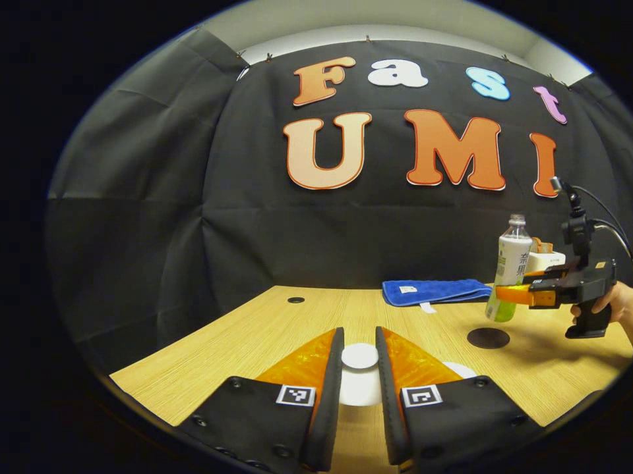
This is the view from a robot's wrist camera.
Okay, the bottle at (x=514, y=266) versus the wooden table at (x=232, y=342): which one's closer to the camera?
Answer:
bottle
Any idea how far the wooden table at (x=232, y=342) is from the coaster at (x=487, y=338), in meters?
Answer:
0.523
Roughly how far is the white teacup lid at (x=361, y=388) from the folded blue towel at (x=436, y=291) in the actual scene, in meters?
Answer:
0.594
